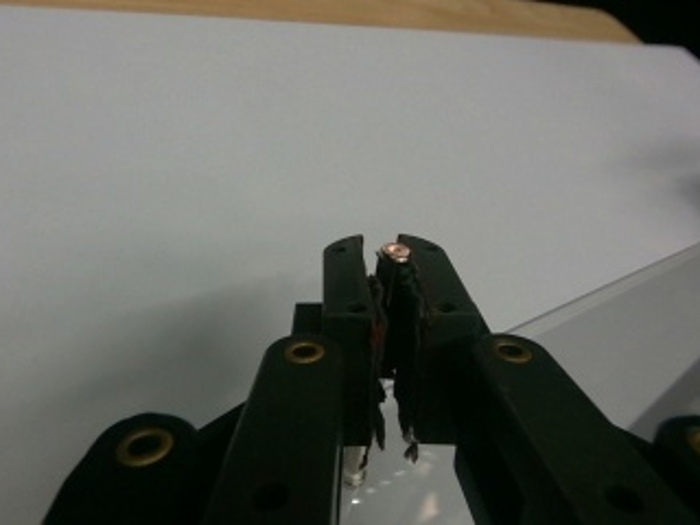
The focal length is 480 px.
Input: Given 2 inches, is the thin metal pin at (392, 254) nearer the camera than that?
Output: No
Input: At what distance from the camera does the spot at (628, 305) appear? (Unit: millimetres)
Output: 219 millimetres
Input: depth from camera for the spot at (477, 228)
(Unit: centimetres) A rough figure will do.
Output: 21 centimetres
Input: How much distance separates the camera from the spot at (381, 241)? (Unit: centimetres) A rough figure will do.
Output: 18 centimetres
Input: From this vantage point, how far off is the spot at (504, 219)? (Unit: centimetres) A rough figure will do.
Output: 22 centimetres
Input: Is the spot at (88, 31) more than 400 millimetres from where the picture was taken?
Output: No
